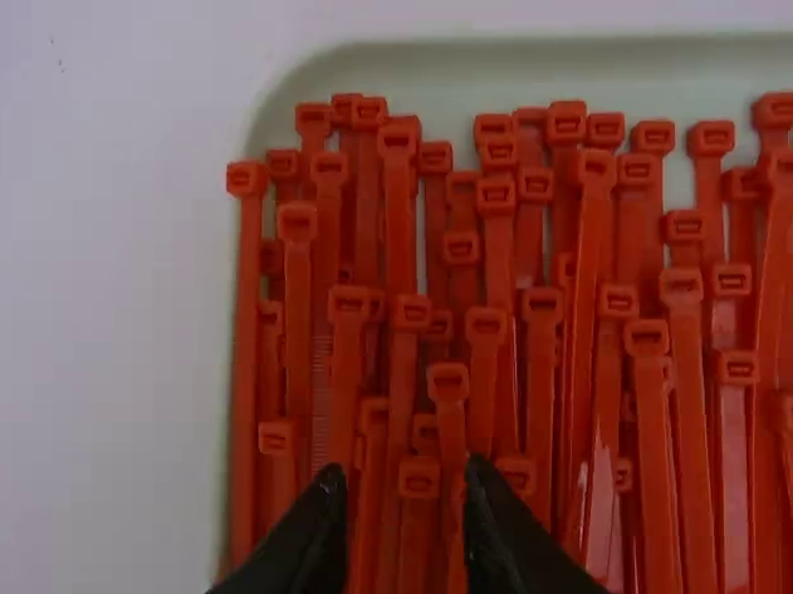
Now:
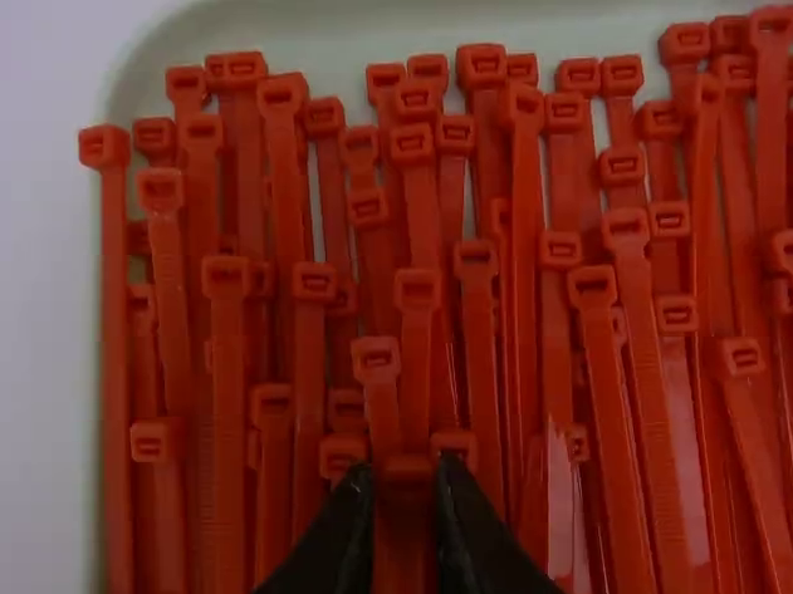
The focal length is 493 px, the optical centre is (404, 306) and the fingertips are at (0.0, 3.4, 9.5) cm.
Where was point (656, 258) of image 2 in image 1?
[719, 313]
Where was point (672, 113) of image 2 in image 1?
[754, 180]
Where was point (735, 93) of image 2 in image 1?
out of view
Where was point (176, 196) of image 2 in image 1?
[310, 230]
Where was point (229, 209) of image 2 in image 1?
[347, 238]
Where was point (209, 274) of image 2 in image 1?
[334, 303]
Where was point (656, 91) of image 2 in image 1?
[745, 155]
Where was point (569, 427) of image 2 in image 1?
[615, 459]
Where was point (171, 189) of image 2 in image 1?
[306, 223]
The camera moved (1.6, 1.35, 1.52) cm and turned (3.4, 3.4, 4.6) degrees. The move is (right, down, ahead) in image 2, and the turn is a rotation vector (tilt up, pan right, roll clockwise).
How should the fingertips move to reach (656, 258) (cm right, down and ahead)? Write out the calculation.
In image 1: (719, 313)
Lens distortion: small
With the camera's turn undone = (719, 313) rotated by (-3.4, -3.4, -4.6) degrees = (680, 318)
Disparity in y = 318 - 258 = 60 px
Pixels from centre = 318 - 306 = 12 px
Depth = (focal length * move down - pixels from centre * move ahead) / disparity = (493 * 1.35 - 12 * 1.52) / 60 = (665.55 - 18.24) / 60 = 647.31 / 60 = 10.8 cm
Right of the camera = (x - centre x) * depth / focal length = (656 - 404) * 10.8 / 493 = 5.5 cm
Down from the camera = (y - centre y) * depth / focal length = (258 - 306) * 10.8 / 493 = -1.1 cm
From the fingertips = (right, down, depth) - fingertips = (5.5, -1.1, 10.8) - (0.0, 3.4, 9.5) = (5.5, -4.5, 1.3) cm
Is that point where the fingertips would close? no
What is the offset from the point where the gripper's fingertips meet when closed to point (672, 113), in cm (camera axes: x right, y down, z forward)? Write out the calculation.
In image 1: (754, 180)
Lens distortion: small
With the camera's turn undone = (754, 180) rotated by (-3.4, -3.4, -4.6) degrees = (698, 190)
Disparity in y = 190 - 113 = 77 px
Pixels from centre = 190 - 306 = -116 px
Depth = (focal length * move down - pixels from centre * move ahead) / disparity = (493 * 1.35 - (-116) * 1.52) / 77 = (665.55 - (-176.32)) / 77 = 841.87 / 77 = 10.9 cm
Right of the camera = (x - centre x) * depth / focal length = (672 - 404) * 10.9 / 493 = 5.9 cm
Down from the camera = (y - centre y) * depth / focal length = (113 - 306) * 10.9 / 493 = -4.3 cm
From the fingertips = (right, down, depth) - fingertips = (5.9, -4.3, 10.9) - (0.0, 3.4, 9.5) = (5.9, -7.7, 1.4) cm
Is that point where the fingertips would close? no
